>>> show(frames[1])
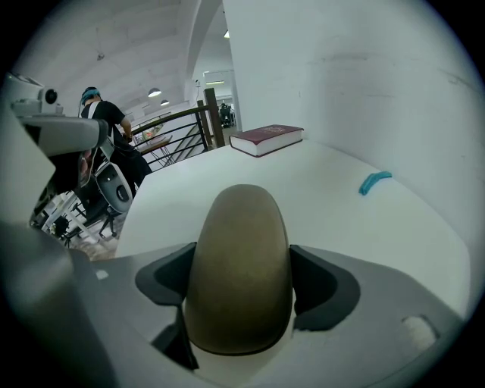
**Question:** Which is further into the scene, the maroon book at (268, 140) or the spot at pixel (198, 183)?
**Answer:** The maroon book at (268, 140)

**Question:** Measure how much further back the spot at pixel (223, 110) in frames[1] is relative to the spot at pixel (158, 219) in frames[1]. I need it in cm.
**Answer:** 390.3 centimetres

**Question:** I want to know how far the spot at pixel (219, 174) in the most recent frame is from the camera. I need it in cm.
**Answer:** 26.0 centimetres

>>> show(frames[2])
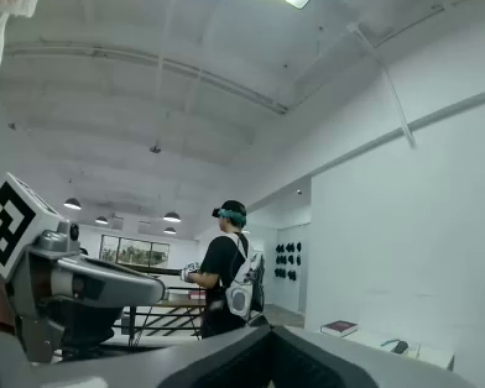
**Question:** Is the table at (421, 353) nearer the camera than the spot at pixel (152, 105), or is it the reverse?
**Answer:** The table at (421, 353)

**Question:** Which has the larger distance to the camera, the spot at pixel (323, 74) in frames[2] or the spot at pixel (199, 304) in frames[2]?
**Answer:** The spot at pixel (323, 74) in frames[2]

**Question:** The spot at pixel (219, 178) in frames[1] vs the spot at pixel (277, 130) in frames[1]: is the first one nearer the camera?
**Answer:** Yes

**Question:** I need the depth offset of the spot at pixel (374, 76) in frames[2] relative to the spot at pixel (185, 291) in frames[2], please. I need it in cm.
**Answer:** -66.0 centimetres

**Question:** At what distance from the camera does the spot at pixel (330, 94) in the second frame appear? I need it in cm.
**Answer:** 179.6 centimetres

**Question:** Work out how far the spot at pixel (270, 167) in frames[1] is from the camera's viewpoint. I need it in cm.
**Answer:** 25.3 centimetres

